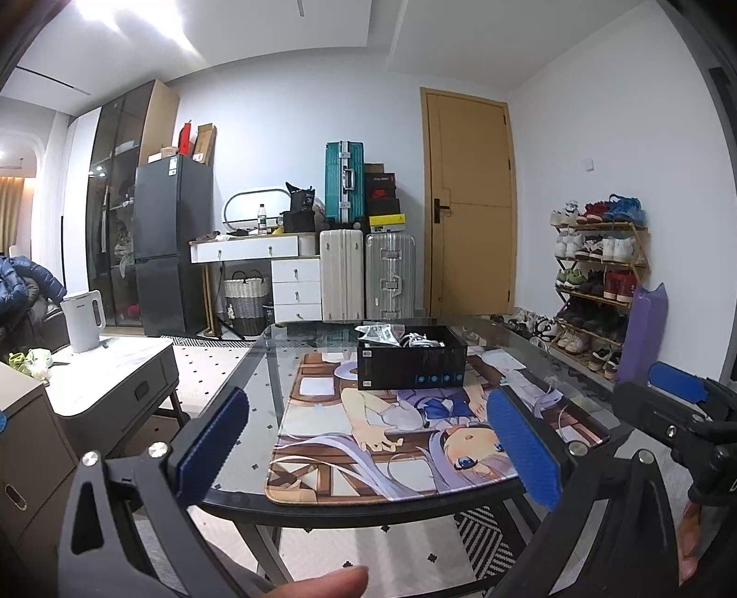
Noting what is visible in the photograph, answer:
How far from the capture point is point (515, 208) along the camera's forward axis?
2419 millimetres

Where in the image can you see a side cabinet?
(114, 381)

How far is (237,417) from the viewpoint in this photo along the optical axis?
0.306 ft

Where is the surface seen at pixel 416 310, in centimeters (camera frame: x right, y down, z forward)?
(43.2, 10.0, 254.5)

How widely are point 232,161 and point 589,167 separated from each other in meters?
2.90

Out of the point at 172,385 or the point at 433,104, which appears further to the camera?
the point at 433,104

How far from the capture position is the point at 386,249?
6.288ft

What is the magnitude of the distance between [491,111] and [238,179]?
2506mm

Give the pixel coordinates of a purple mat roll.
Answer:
(641, 331)

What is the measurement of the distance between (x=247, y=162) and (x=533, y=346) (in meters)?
2.52

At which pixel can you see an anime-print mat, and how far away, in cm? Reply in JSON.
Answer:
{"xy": [393, 442], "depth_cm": 31.4}

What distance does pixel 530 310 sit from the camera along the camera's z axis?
2318 mm

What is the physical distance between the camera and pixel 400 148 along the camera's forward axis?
225.1cm

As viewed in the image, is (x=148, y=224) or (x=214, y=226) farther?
(x=214, y=226)

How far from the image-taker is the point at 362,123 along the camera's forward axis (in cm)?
217.9

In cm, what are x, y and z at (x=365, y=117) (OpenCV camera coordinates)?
(-2.2, -161.4, 216.8)

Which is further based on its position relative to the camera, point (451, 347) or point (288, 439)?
point (451, 347)

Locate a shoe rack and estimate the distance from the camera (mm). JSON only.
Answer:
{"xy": [598, 284], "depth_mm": 1301}

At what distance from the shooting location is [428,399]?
0.41 meters

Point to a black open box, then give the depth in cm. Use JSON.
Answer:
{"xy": [411, 357], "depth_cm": 43.4}

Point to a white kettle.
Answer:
(83, 321)

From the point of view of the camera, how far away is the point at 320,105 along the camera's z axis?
2.11 meters

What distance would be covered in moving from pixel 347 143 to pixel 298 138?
0.67 m
